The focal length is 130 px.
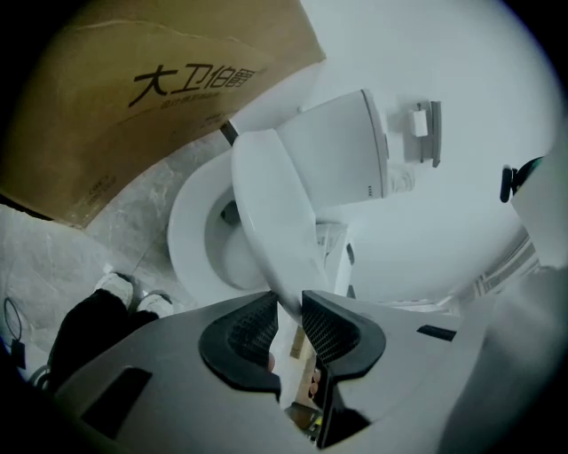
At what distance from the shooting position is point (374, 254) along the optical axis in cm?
108.8

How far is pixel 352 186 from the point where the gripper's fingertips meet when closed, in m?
0.433

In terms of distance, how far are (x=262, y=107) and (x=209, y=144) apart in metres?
0.333

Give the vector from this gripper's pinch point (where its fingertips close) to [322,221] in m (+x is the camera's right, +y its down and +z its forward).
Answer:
(0.256, -0.095, 0.870)

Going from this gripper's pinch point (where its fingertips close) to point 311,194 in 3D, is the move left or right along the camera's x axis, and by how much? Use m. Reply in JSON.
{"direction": "right", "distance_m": 0.084}

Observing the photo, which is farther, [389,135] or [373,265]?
[373,265]

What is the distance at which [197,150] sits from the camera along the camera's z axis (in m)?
0.537

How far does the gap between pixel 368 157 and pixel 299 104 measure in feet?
1.373

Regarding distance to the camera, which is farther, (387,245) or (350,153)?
(387,245)

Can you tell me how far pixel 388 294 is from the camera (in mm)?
1707

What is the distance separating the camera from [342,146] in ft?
1.135

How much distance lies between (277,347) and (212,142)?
1.516 metres

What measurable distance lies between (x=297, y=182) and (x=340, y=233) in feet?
1.621

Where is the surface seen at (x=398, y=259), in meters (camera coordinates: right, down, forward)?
(1.052, 0.307, 1.033)

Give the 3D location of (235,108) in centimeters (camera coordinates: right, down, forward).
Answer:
(-23.8, -54.9, 48.0)

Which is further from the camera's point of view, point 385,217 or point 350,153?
point 385,217

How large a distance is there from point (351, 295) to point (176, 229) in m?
2.617

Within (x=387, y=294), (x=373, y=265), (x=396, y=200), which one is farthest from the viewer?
(x=387, y=294)

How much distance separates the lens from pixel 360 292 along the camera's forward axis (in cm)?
185.6

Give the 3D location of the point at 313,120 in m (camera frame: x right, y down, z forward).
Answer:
(0.075, -0.301, 0.316)

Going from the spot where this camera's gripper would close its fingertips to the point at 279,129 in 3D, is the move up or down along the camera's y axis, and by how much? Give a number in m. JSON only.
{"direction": "up", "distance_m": 0.354}

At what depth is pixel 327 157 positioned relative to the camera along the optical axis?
38.2cm

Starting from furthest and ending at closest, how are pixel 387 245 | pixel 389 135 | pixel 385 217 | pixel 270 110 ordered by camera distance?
1. pixel 387 245
2. pixel 385 217
3. pixel 270 110
4. pixel 389 135

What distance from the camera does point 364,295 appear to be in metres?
1.955

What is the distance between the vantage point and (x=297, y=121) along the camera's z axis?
329mm

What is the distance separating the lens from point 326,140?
0.346 metres

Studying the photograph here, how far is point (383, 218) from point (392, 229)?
13.7 centimetres
